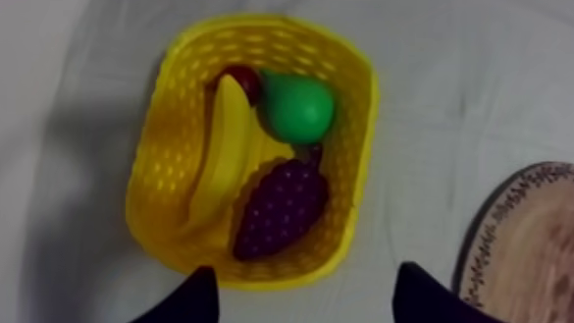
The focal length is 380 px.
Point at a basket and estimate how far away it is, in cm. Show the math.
Position in the image: (269, 41)
Edges: (145, 123), (364, 178)
Apparent size = √((364 − 145)² + (178 − 123)²) = 226 px
Physical size ≈ 18.7 cm
Depth = focal length × physical size / apparent size = 380 × 18.7 / 226 = 31.4 cm
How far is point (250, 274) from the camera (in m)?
0.297
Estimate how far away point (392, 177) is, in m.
0.410
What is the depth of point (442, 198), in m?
0.409
